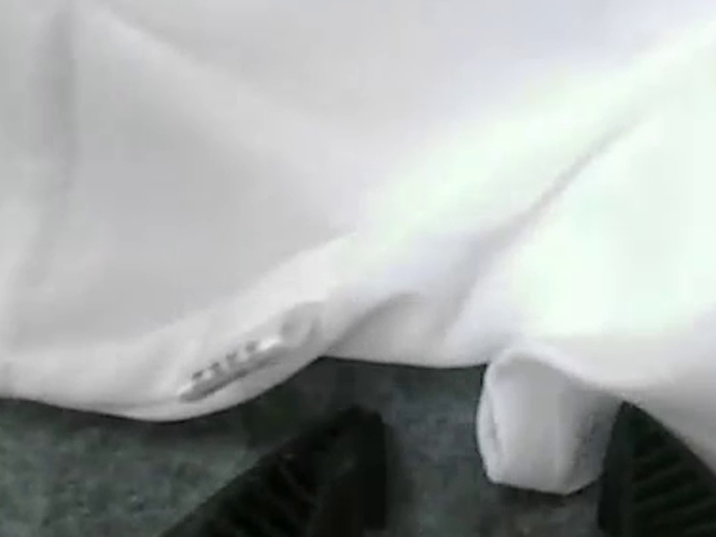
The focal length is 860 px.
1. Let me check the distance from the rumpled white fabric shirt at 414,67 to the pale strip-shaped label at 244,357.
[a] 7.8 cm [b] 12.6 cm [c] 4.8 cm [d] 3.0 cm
c
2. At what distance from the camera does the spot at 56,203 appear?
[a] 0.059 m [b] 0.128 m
b
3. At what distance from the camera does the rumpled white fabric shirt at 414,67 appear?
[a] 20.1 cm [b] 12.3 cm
b
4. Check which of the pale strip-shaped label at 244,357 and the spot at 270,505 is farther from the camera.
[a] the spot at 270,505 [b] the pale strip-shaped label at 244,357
b
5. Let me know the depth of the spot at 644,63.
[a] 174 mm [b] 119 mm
b
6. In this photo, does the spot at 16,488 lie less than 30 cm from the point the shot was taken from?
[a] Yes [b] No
a
